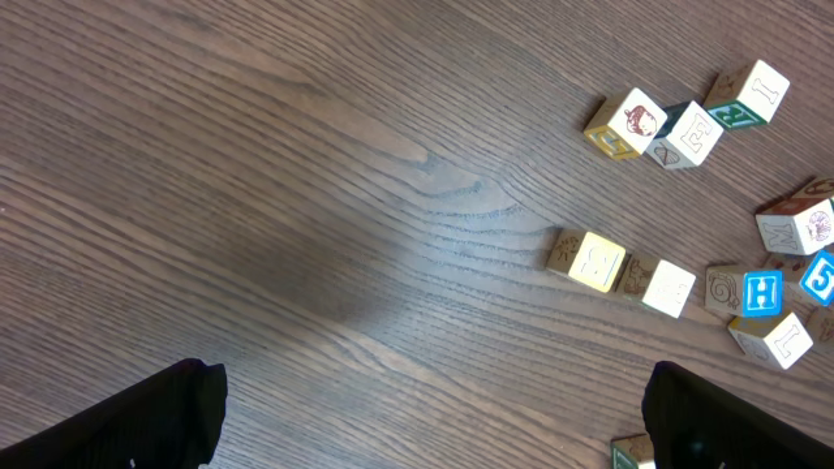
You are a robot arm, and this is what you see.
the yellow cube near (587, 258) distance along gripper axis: 15.8 cm.
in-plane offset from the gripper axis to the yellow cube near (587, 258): Right: 10.4 cm, down: 5.5 cm.
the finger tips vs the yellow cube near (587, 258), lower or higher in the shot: Lower.
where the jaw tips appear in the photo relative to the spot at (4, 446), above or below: Above.
